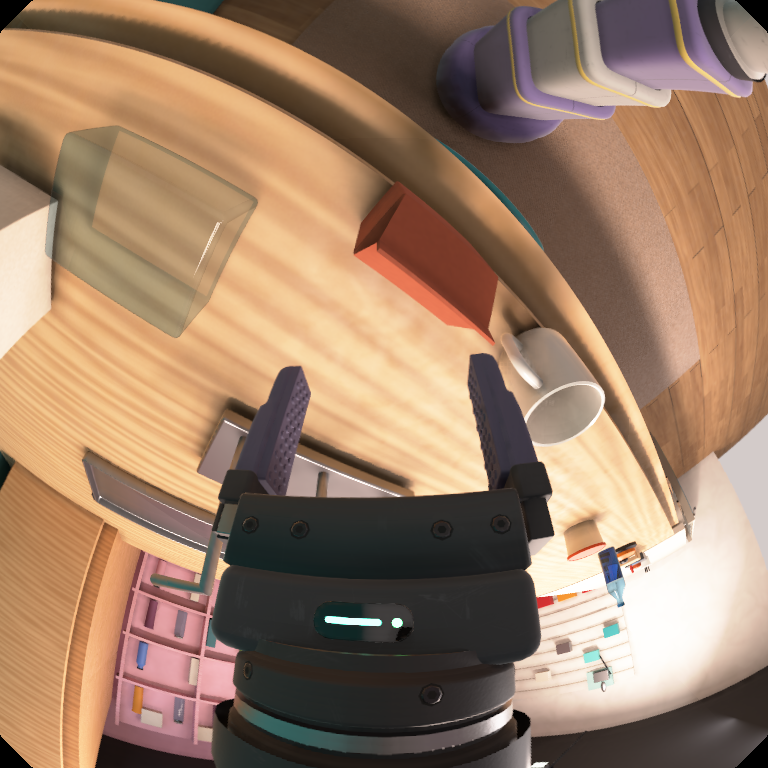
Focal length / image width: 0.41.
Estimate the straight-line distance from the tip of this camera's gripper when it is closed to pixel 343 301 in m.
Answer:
0.17

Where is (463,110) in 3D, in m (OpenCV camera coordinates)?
(0.236, -0.813, 0.661)

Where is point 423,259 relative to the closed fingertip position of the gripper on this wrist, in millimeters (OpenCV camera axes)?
(19, -58, 17)

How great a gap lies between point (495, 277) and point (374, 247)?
83mm

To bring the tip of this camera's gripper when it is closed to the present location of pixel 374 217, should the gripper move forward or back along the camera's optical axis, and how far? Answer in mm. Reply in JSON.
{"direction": "forward", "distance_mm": 53}

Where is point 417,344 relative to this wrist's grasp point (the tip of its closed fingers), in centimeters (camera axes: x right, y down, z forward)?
(3.3, -3.6, 18.4)

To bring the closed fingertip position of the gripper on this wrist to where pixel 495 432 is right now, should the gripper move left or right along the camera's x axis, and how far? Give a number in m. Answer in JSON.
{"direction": "right", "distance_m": 0.033}

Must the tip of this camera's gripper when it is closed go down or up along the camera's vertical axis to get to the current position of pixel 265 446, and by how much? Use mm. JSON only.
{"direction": "down", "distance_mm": 25}

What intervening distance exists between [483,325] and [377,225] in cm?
8.1

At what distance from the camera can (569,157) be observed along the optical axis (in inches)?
32.95

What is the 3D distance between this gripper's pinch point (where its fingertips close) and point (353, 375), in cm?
21.4

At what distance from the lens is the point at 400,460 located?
45.2 cm

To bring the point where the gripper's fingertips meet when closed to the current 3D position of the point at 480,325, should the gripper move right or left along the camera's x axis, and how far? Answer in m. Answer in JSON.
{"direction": "right", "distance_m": 0.050}

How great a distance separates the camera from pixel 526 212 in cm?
101.6

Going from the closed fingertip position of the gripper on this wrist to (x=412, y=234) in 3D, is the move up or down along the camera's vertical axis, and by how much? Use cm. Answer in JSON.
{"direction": "up", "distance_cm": 7.1}

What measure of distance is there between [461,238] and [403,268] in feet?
0.24

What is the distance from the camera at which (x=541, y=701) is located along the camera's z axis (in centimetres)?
249.1

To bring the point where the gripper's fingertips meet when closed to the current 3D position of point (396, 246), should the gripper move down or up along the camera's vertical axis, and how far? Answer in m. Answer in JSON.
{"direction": "up", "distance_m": 0.061}

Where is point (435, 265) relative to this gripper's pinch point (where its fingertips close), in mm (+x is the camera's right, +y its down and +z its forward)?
(26, -56, 21)

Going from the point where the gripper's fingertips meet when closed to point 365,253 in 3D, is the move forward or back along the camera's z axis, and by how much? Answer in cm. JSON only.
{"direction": "forward", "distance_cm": 2.8}
